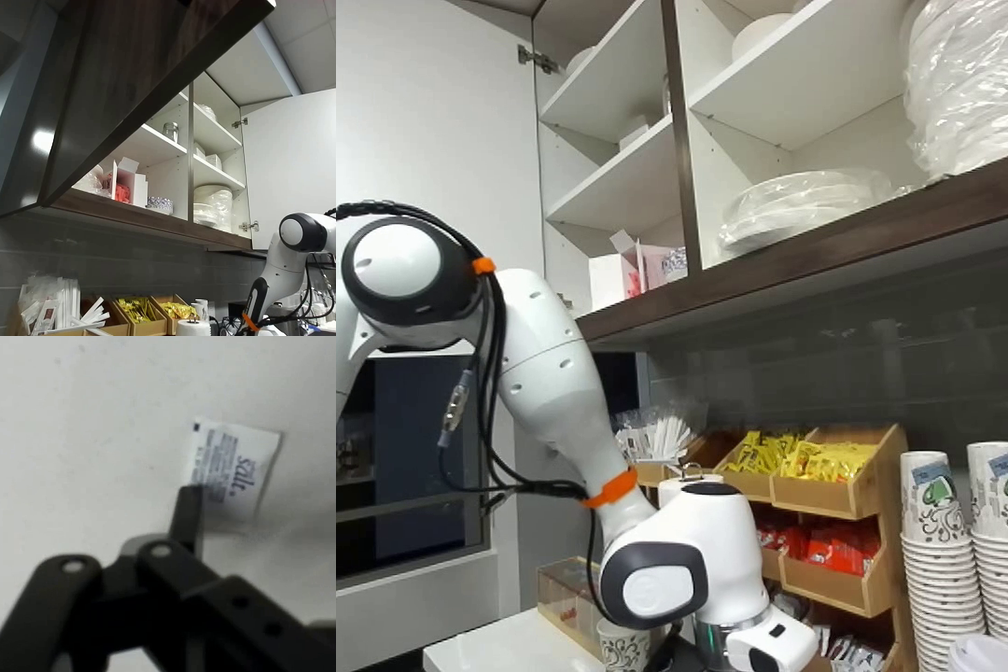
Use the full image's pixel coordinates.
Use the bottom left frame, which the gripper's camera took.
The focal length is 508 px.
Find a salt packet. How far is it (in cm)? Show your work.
Pixel: (238, 453)
Edge pixels: (183, 470), (265, 486)
Size in pixels = √((265 − 183)² + (486 − 470)²) = 84 px
Real size ≈ 2.6 cm
Depth = focal length × real size ÷ size in pixels = 508 × 2.6 ÷ 84 = 15.7 cm
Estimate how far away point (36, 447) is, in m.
0.15
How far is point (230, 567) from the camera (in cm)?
17.3
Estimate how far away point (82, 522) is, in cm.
16.4
